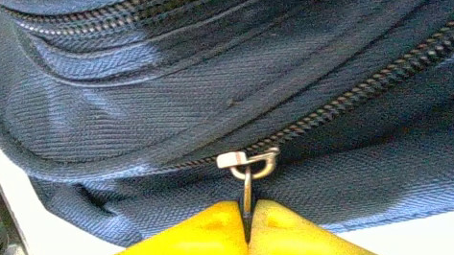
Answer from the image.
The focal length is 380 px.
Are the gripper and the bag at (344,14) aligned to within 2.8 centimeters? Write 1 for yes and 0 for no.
0
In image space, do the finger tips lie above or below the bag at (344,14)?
below
